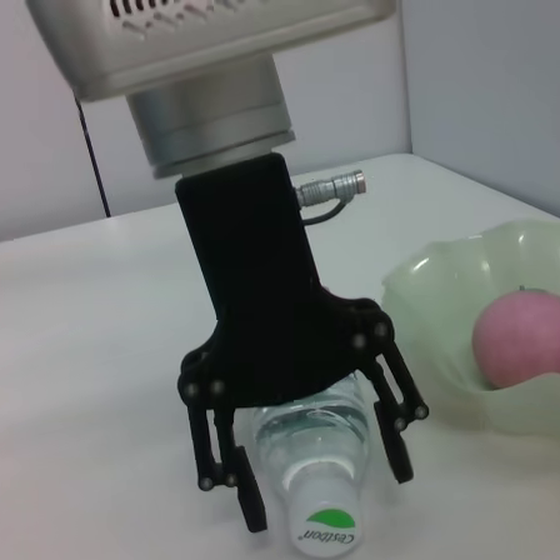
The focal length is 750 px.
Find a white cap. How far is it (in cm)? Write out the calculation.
Location: (324, 503)
Opposite edges: (321, 477), (328, 558)
Span in pixels = √((328 − 321)² + (558 − 477)²) = 81 px
Real span ≈ 3.4 cm
Distance = focal length × real span / span in pixels = 750 × 3.4 / 81 = 31.5 cm
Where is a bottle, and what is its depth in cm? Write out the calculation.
Location: (313, 440)
Opposite edges: (273, 487), (368, 458)
Span in pixels = √((368 − 273)² + (487 − 458)²) = 99 px
Real span ≈ 4.6 cm
Distance = focal length × real span / span in pixels = 750 × 4.6 / 99 = 34.8 cm
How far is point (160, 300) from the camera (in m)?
0.61
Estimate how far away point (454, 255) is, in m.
0.52
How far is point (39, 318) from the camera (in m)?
0.60
